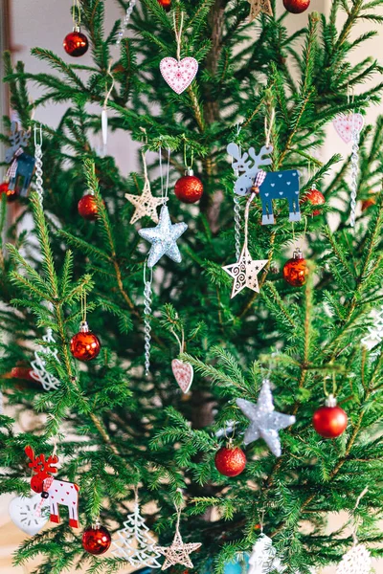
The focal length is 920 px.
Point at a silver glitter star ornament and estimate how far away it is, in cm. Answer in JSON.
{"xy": [264, 419], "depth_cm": 91.8}
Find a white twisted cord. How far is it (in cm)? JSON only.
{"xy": [354, 173], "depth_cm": 108.1}
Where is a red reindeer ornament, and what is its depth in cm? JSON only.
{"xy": [54, 487], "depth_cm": 101.4}
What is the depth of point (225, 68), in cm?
110.7
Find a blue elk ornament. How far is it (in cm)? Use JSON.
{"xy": [269, 184], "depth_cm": 93.7}
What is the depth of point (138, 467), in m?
1.071
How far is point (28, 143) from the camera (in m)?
1.236
